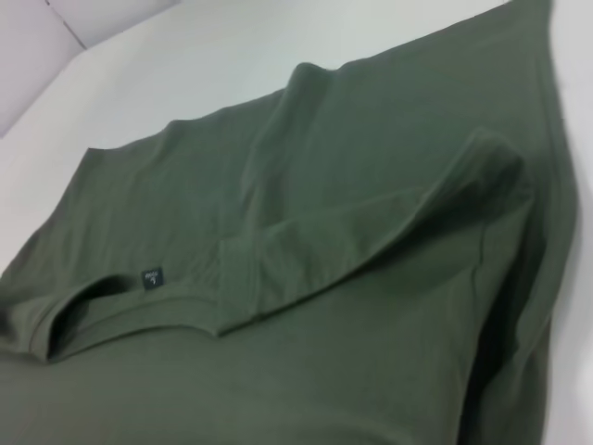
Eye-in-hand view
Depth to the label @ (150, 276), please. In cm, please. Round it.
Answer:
42 cm
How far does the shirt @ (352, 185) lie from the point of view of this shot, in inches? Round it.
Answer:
15 in
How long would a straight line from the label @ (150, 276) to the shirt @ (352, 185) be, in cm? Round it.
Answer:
17 cm
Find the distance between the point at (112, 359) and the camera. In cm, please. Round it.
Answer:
37 cm
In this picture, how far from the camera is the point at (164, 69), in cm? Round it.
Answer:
80 cm
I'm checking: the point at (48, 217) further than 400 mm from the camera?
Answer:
yes
